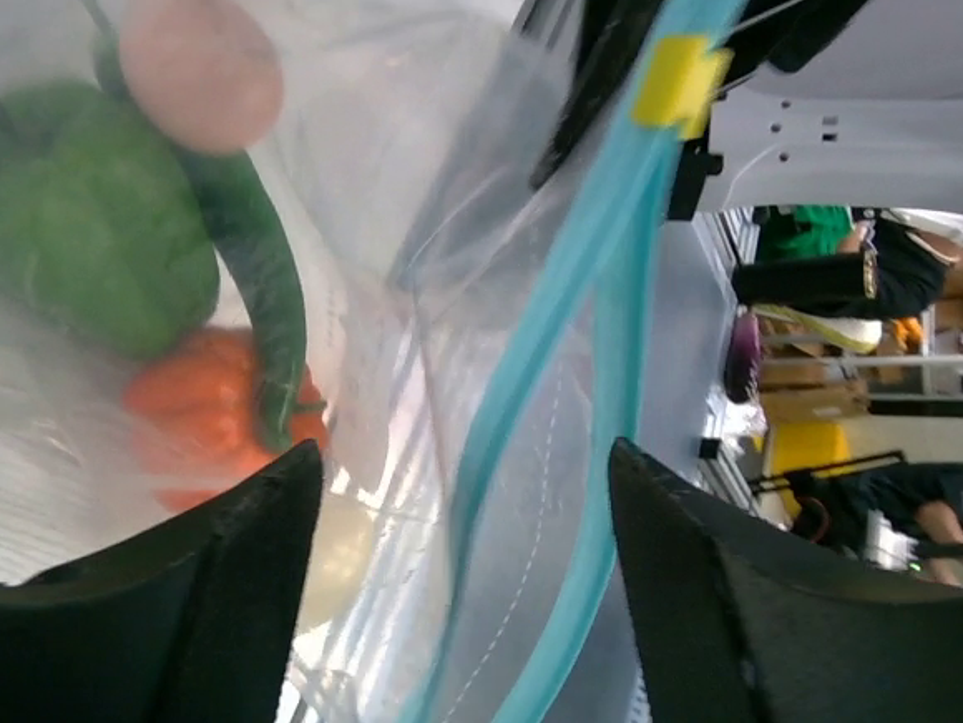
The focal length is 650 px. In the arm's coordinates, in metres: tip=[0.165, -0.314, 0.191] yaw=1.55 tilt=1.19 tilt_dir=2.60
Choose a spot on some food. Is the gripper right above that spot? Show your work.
Food: at (63, 203)
Where the gripper would land: (115, 437)
Error right in the picture ≈ -0.024 m
Error up in the picture ≈ 0.091 m
Picture right, in the arm's axes = (cos(yaw), sin(yaw)) = (cos(1.55), sin(1.55)) = (0.021, 1.000)
Picture up, in the arm's axes = (-sin(yaw), cos(yaw)) = (-1.000, 0.021)
Move = error right × picture right + error up × picture up = -0.024 × (0.021, 1.000) + 0.091 × (-1.000, 0.021) = (-0.092, -0.022) m
New position = tip + move = (0.165, -0.314) + (-0.092, -0.022) = (0.073, -0.336) m
Length of the move = √((-0.092)² + (-0.022)²) = 0.095 m
Lined up (within 0.02 m)? 0.095 ≥ 0.02, so no
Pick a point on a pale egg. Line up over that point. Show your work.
Pale egg: at (201, 67)
Where the gripper would land: (115, 437)
Error right in the picture ≈ 0.033 m
Error up in the picture ≈ 0.171 m
Picture right, in the arm's axes = (cos(yaw), sin(yaw)) = (cos(1.55), sin(1.55)) = (0.021, 1.000)
Picture up, in the arm's axes = (-sin(yaw), cos(yaw)) = (-1.000, 0.021)
Move = error right × picture right + error up × picture up = 0.033 × (0.021, 1.000) + 0.171 × (-1.000, 0.021) = (-0.170, 0.037) m
New position = tip + move = (0.165, -0.314) + (-0.170, 0.037) = (-0.005, -0.277) m
Length of the move = √((-0.170)² + 0.037²) = 0.174 m
Lined up to begin with (within 0.02 m)? 0.174 ≥ 0.02, so no
